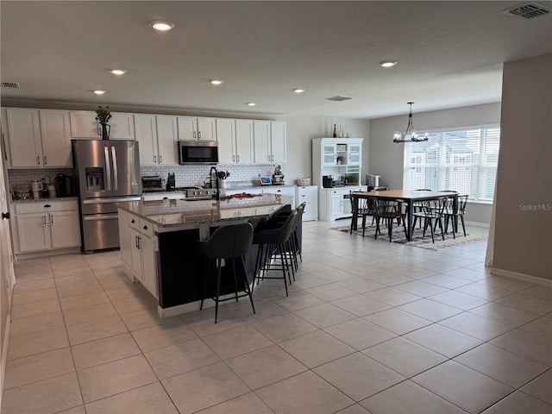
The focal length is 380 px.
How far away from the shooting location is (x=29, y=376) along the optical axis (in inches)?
100

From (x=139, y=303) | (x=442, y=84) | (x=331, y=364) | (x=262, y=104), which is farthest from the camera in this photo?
(x=262, y=104)

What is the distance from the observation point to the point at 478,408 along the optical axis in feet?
7.00

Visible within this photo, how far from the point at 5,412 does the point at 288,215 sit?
3.14 m

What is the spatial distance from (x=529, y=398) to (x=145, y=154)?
6.19m

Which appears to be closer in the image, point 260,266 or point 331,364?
point 331,364

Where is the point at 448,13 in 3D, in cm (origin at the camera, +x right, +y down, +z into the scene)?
(125, -141, 276)

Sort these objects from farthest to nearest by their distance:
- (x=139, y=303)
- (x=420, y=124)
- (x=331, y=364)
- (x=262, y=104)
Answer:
(x=420, y=124)
(x=262, y=104)
(x=139, y=303)
(x=331, y=364)

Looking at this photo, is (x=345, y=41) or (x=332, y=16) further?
(x=345, y=41)

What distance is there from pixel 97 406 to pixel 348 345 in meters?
1.74

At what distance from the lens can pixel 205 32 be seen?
304 cm

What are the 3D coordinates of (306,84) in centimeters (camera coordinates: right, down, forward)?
(42, -167, 518)

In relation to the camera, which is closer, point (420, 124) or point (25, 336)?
point (25, 336)

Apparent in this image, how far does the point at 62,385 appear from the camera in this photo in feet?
7.98

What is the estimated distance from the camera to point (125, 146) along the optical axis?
607 cm

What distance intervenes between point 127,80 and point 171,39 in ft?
5.89

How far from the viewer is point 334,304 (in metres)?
3.70

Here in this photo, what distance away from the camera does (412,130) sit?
702 centimetres

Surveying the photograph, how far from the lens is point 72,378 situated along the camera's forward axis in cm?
252

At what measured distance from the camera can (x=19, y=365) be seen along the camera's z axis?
8.83 ft

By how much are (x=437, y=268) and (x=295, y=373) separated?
3.09 meters

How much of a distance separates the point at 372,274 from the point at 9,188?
16.7ft

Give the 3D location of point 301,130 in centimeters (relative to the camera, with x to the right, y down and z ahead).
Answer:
(60, -181, 899)
